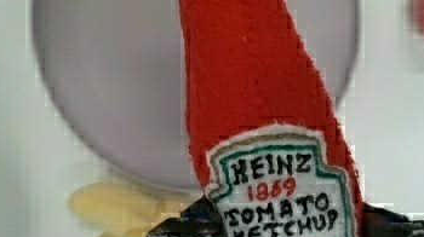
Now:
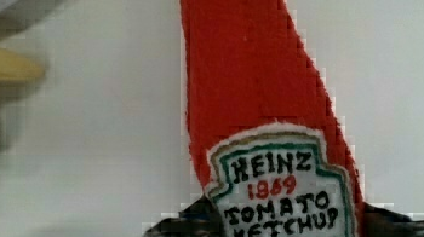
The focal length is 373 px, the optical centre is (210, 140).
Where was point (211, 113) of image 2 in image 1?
moved
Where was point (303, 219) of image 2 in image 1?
moved
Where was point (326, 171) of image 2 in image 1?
moved
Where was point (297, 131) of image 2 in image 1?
moved
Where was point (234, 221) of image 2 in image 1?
moved
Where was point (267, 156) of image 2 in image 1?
moved
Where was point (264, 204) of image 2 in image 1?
moved
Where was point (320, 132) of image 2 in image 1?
moved
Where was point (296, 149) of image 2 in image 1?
moved
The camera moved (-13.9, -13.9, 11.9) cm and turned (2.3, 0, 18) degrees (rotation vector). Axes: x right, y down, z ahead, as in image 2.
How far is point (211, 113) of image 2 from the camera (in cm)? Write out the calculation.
In image 1: it moved, so can't triangulate
Depth by eye ≈ 14.8 cm
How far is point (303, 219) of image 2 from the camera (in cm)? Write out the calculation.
In image 1: it moved, so can't triangulate
Depth by eye ≈ 14.3 cm
